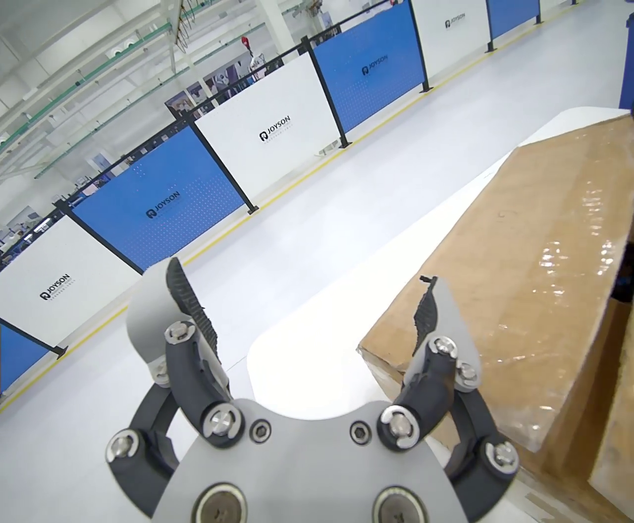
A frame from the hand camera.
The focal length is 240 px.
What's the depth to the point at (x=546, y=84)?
It's about 200.4 cm away.
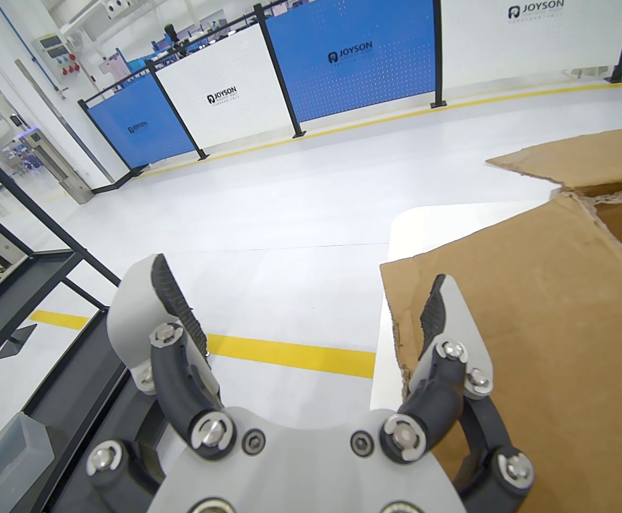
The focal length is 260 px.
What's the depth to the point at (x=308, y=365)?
It's about 99.0 cm away.
